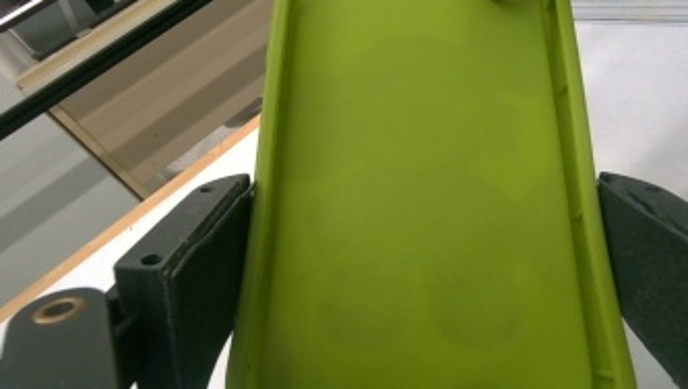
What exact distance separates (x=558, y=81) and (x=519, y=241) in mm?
37

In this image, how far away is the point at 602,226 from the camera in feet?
0.273

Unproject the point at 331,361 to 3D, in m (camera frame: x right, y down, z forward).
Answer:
(-0.002, 0.030, 0.084)

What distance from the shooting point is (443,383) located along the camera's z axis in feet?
0.267

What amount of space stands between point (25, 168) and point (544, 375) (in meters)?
1.497

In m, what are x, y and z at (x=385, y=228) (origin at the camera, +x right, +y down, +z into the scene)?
(0.008, 0.007, 0.091)

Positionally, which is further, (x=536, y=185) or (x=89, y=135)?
(x=89, y=135)

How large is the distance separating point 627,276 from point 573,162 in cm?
2.4

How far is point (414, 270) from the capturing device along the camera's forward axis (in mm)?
88

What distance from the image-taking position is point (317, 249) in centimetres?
9.0

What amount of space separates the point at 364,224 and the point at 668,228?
5.3 cm

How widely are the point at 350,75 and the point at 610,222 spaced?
6.2 cm

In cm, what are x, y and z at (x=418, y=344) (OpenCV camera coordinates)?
(1.4, 2.8, 8.4)

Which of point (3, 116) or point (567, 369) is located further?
point (3, 116)

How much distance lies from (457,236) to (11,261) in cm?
158.2

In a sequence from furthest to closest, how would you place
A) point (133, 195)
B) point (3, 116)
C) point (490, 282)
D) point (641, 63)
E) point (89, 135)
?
point (133, 195) > point (89, 135) > point (3, 116) > point (641, 63) > point (490, 282)

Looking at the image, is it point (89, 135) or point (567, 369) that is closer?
point (567, 369)

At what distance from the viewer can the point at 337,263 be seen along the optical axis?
89 millimetres

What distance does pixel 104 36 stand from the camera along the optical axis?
1.259 meters

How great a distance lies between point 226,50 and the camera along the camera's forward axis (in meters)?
1.421

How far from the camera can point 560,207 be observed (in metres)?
0.089

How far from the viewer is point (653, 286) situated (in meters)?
0.072

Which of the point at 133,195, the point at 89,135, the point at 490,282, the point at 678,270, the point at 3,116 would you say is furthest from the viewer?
the point at 133,195
